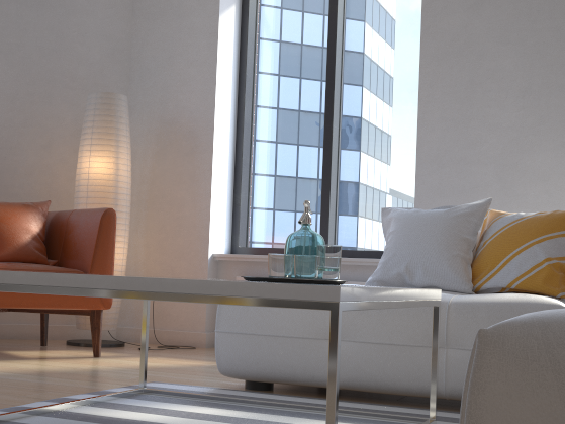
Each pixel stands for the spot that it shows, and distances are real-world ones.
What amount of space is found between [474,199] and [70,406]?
2.97m

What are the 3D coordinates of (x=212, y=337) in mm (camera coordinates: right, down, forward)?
(-447, 804, 5707)

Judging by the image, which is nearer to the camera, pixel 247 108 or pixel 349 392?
pixel 349 392

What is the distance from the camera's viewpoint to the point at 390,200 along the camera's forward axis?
5.76 m

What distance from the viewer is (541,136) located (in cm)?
502

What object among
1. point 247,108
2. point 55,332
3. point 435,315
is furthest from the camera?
point 247,108

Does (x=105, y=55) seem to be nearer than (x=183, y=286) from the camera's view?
No

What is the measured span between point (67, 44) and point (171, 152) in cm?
99

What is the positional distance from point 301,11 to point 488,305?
335 cm

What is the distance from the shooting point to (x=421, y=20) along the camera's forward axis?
5.31 metres

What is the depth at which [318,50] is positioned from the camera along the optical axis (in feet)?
19.8

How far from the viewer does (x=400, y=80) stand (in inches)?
229

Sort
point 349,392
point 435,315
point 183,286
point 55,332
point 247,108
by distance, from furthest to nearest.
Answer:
point 247,108 > point 55,332 > point 349,392 > point 435,315 > point 183,286

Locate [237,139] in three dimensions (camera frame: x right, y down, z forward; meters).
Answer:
(-0.31, -0.49, 6.05)

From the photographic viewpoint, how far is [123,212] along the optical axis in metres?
5.42

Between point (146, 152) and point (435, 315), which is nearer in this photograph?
point (435, 315)

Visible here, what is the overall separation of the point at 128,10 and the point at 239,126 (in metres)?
1.07

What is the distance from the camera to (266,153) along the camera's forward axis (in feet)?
20.0

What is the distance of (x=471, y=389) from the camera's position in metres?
1.12

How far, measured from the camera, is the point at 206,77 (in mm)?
5786

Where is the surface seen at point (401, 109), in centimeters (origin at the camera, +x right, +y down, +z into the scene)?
(75, -65, 579)

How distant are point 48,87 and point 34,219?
1.25 metres

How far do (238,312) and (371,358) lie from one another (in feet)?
1.87
